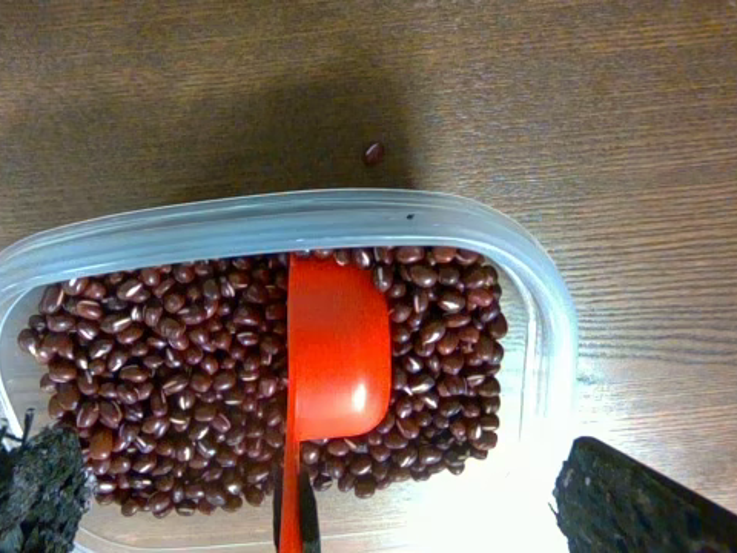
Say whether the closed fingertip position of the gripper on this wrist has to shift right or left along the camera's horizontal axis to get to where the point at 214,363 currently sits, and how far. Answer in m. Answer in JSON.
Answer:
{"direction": "left", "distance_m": 0.039}

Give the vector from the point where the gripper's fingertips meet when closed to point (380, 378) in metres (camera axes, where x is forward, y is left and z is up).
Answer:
(0.045, -0.011, 0.006)

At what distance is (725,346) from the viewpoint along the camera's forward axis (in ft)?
0.75

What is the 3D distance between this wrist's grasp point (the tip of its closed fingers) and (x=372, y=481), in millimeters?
78

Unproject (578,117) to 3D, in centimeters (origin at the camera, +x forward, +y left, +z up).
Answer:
(18.2, -7.4, 5.6)

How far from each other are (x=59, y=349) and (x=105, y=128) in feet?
0.26

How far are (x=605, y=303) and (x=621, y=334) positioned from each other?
0.69 inches

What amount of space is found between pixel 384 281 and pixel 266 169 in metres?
0.07

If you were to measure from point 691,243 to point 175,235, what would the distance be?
7.73 inches

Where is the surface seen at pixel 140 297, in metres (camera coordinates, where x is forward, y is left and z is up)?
(0.137, 0.065, -0.006)

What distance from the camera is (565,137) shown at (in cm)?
18.4

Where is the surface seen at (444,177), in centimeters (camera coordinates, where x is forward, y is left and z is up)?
(18.4, -2.7, 3.6)

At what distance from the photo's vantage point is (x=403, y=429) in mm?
156

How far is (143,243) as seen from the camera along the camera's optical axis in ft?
0.36

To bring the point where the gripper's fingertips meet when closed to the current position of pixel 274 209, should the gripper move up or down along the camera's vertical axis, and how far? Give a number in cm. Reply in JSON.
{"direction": "up", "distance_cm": 5.0}

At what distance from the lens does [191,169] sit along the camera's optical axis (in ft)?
0.57

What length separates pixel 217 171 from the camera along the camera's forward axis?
0.17 meters

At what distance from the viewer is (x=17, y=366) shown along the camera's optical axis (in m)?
0.13

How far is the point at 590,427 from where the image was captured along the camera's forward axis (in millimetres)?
238

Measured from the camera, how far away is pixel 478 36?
0.551ft

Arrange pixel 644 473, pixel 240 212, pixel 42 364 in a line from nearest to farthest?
1. pixel 644 473
2. pixel 240 212
3. pixel 42 364

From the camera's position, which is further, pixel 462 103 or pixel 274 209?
pixel 462 103

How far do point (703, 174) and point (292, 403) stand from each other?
17.4cm

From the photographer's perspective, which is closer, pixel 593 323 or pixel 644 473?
pixel 644 473

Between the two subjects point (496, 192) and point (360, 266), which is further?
point (496, 192)

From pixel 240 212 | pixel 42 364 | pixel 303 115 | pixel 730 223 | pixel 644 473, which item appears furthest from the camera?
pixel 730 223

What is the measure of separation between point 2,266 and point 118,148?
0.242 feet
